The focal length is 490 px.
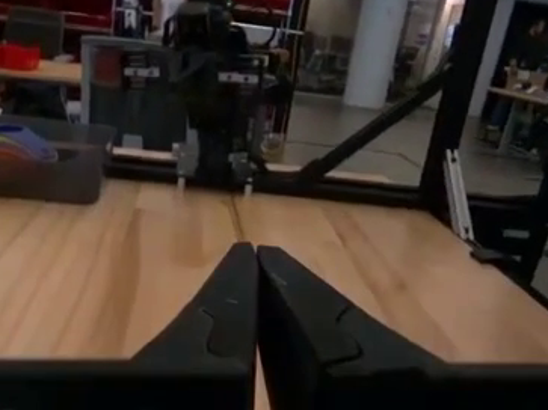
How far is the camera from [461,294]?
579 mm

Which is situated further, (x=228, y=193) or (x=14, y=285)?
(x=228, y=193)

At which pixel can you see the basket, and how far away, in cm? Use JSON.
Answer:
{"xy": [33, 166], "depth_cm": 58.7}

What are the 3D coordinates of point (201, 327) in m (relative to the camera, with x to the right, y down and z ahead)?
(-0.010, 0.017, 0.067)

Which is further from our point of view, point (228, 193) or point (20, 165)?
point (228, 193)

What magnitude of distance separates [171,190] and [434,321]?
406mm

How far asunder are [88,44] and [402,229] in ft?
4.800

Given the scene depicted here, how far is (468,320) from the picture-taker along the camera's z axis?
526 mm

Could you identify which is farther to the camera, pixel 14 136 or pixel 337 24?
pixel 337 24

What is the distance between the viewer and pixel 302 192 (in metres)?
0.807

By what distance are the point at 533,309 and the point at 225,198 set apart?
414 mm

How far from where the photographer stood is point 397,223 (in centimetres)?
76.8

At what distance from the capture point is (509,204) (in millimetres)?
882

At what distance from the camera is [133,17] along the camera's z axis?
239.8 centimetres

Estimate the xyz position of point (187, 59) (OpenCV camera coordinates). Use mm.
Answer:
(-104, -176, 577)

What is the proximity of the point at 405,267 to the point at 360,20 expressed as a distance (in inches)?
189.20

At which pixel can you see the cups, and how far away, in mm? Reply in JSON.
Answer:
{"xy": [15, 142], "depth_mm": 583}

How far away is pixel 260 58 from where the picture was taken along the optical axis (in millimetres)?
603

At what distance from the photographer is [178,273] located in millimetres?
504
